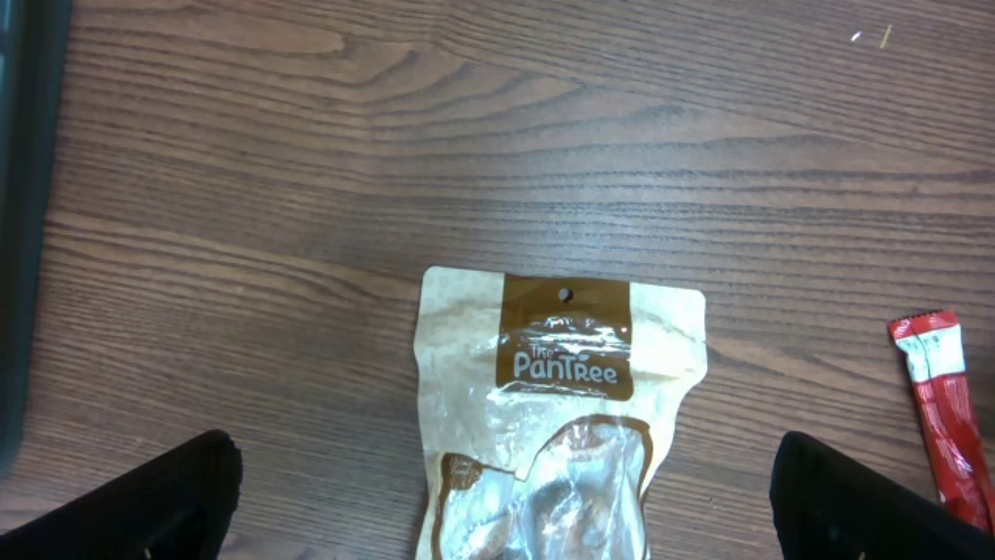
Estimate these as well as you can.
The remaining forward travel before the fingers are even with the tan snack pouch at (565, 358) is 14.6 cm.
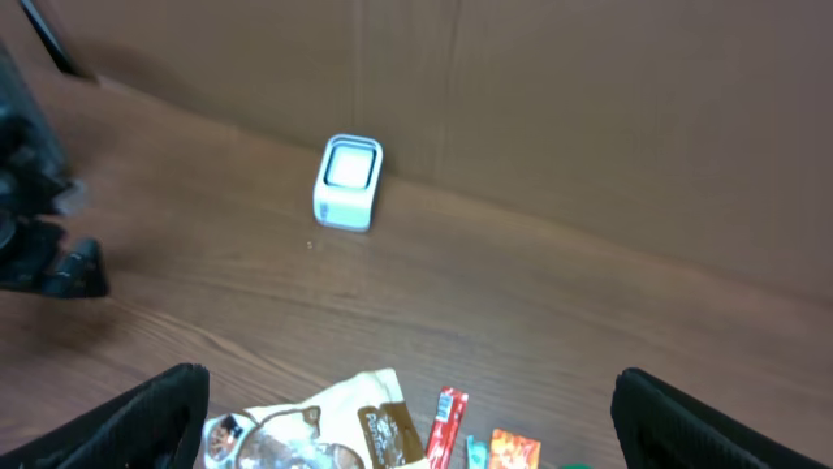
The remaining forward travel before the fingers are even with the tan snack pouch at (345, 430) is 26.1 cm.
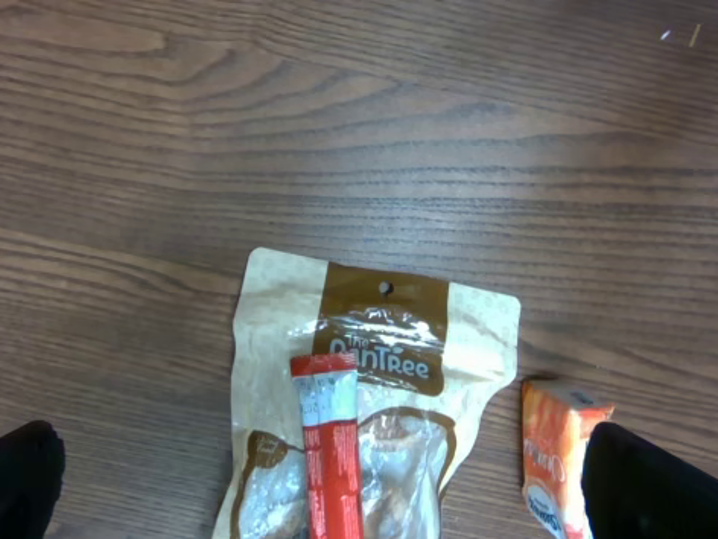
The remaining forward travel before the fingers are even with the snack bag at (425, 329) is 15.5 cm.
